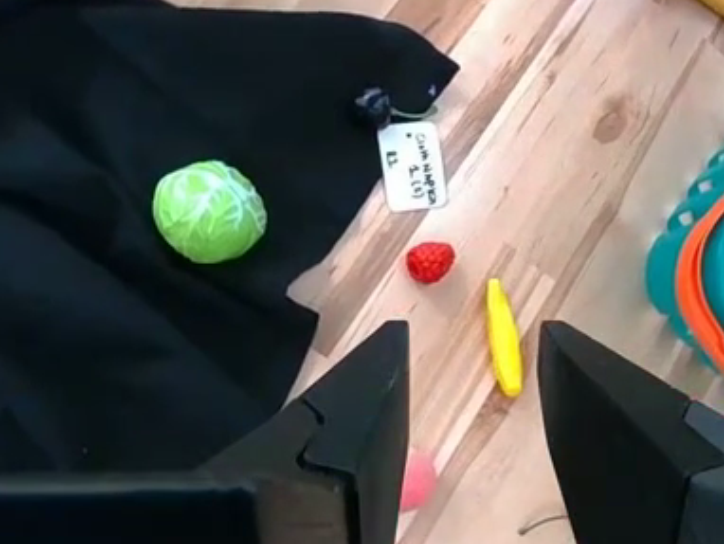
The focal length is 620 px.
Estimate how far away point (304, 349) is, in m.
0.324
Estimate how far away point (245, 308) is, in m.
0.311
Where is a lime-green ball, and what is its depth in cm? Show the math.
Pixel: (211, 218)
Edges: (159, 229), (258, 196)
Span in the image = √((258 − 159)² + (229 − 196)²) = 104 px
Physical span ≈ 4.8 cm
Distance = focal length × physical span ÷ span in the image = 620 × 4.8 ÷ 104 = 28.6 cm
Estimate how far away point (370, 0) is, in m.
0.366
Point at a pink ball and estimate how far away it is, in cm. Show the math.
Pixel: (421, 469)
Edges: (416, 508), (423, 454)
Span in the image = √((423 − 416)² + (508 − 454)²) = 54 px
Physical span ≈ 2.7 cm
Distance = focal length × physical span ÷ span in the image = 620 × 2.7 ÷ 54 = 31.0 cm
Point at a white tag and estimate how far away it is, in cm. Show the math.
Pixel: (410, 143)
Edges: (407, 124), (418, 208)
Span in the image = √((418 − 407)² + (208 − 124)²) = 85 px
Physical span ≈ 5.0 cm
Distance = focal length × physical span ÷ span in the image = 620 × 5.0 ÷ 85 = 36.5 cm
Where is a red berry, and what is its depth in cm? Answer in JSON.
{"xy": [431, 258], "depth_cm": 33.7}
